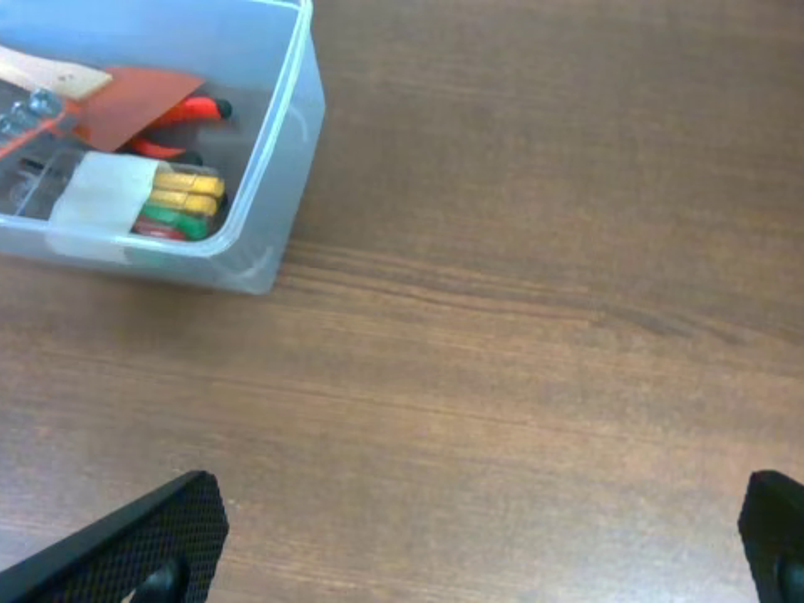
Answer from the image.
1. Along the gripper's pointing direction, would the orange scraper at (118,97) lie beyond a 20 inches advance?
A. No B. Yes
A
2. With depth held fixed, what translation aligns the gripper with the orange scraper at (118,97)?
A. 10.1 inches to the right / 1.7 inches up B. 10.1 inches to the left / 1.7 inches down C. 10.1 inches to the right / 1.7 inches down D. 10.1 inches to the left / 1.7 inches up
D
